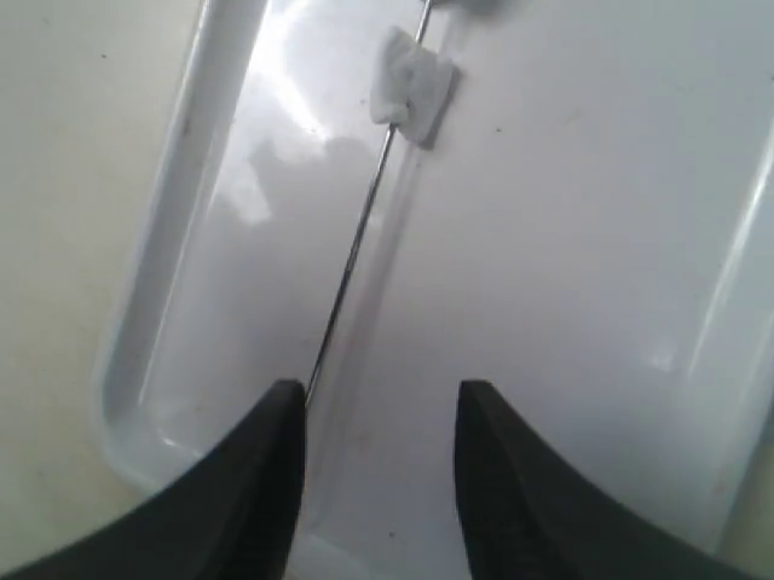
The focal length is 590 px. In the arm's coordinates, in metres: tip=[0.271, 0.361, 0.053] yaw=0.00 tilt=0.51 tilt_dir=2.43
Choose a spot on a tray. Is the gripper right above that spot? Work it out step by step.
Tray: at (571, 254)
Where the gripper would land: (459, 369)
Gap right in the picture ~ 0.031 m
Gap up in the picture ~ 0.034 m
Picture right, in the arm's axes = (cos(yaw), sin(yaw)) = (cos(0.00), sin(0.00)) = (1.000, 0.000)
Picture up, in the arm's axes = (-sin(yaw), cos(yaw)) = (0.000, 1.000)
Move = gap right * picture right + gap up * picture up = 0.031 * (1.000, 0.000) + 0.034 * (0.000, 1.000) = (0.031, 0.034) m
Goal = tip + move = (0.271, 0.361) + (0.031, 0.034) = (0.302, 0.395) m
Distance to move = sqrt(0.031**2 + 0.034**2) = 0.046 m
Lined up (within 0.02 m)? 0.046 >= 0.02, so no
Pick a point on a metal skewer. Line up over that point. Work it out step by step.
Metal skewer: at (321, 357)
Where the gripper would land: (459, 369)
Gap right in the picture ~ -0.045 m
Gap up in the picture ~ -0.001 m
Picture right, in the arm's axes = (cos(yaw), sin(yaw)) = (cos(0.00), sin(0.00)) = (1.000, 0.000)
Picture up, in the arm's axes = (-sin(yaw), cos(yaw)) = (0.000, 1.000)
Move = gap right * picture right + gap up * picture up = -0.045 * (1.000, 0.000) + (-0.001) * (0.000, 1.000) = (-0.045, -0.001) m
Goal = tip + move = (0.271, 0.361) + (-0.045, -0.001) = (0.226, 0.360) m
Distance to move = sqrt((-0.045)**2 + (-0.001)**2) = 0.045 m
Lined up before moving (within 0.02 m)? 0.045 >= 0.02, so no
